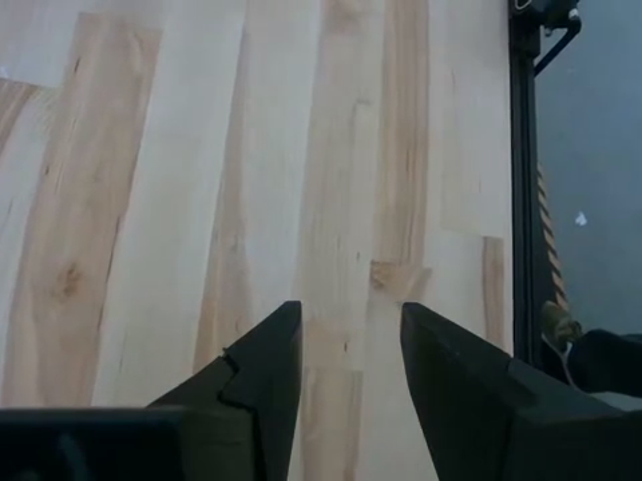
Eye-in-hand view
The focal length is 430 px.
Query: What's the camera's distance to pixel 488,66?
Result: About 29.9 centimeters.
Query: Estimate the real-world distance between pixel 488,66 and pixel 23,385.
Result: About 32.8 centimeters.
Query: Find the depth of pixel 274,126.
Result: About 24.4 centimeters.
